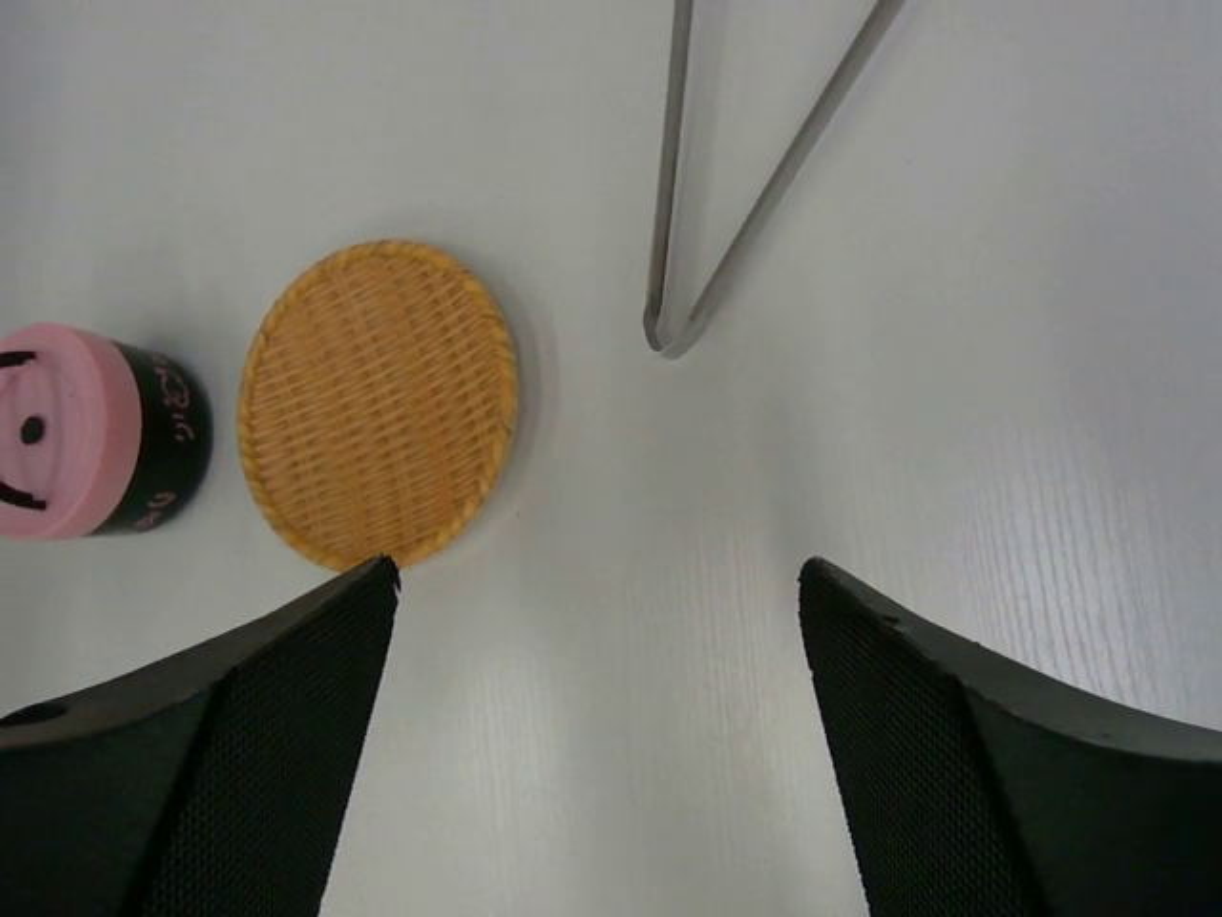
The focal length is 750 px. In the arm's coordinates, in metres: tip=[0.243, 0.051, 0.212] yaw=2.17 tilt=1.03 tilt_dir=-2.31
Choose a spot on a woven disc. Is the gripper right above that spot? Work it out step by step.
Woven disc: at (379, 381)
Spot straight below the gripper: (754, 559)
Offset right in the picture: about -0.201 m
Offset up in the picture: about 0.094 m
Picture right, in the arm's axes = (cos(yaw), sin(yaw)) = (cos(2.17), sin(2.17)) = (-0.564, 0.826)
Picture up, in the arm's axes = (-sin(yaw), cos(yaw)) = (-0.826, -0.564)
Move = offset right * picture right + offset up * picture up = -0.201 * (-0.564, 0.826) + 0.094 * (-0.826, -0.564) = (0.036, -0.219) m
Goal = tip + move = (0.243, 0.051) + (0.036, -0.219) = (0.279, -0.168) m
Length of the move = sqrt(0.036^2 + (-0.219)^2) = 0.222 m
Lined up (within 0.02 m)? 0.222 >= 0.02, so no
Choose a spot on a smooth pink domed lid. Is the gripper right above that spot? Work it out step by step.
Smooth pink domed lid: at (69, 400)
Spot straight below the gripper: (754, 559)
Offset right in the picture: about -0.354 m
Offset up in the picture: about 0.081 m
Picture right, in the arm's axes = (cos(yaw), sin(yaw)) = (cos(2.17), sin(2.17)) = (-0.564, 0.826)
Picture up, in the arm's axes = (-sin(yaw), cos(yaw)) = (-0.826, -0.564)
Move = offset right * picture right + offset up * picture up = -0.354 * (-0.564, 0.826) + 0.081 * (-0.826, -0.564) = (0.133, -0.338) m
Goal = tip + move = (0.243, 0.051) + (0.133, -0.338) = (0.376, -0.287) m
Length of the move = sqrt(0.133^2 + (-0.338)^2) = 0.363 m
Lined up (within 0.02 m)? 0.363 >= 0.02, so no
